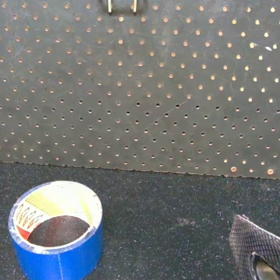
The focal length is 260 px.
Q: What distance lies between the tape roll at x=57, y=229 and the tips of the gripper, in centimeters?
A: about 21.1 centimeters
